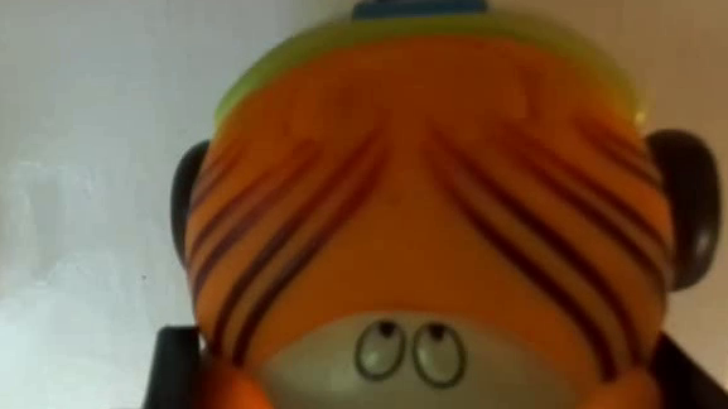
distance from camera to the dark wheel seen at x=690, y=208 - 161 mm
nearer the camera, the spot at pixel x=317, y=131 or the spot at pixel x=123, y=256 - the spot at pixel x=317, y=131
the spot at pixel x=395, y=182 distance from viewpoint - 136 mm
depth to the spot at pixel x=634, y=298 - 139 mm
distance between the spot at pixel x=634, y=298 and the spot at pixel x=317, y=131 - 52 mm
the spot at pixel x=289, y=101 distance to camera - 144 mm
the spot at pixel x=234, y=119 depth - 150 mm
the spot at pixel x=303, y=121 camera depth - 142 mm
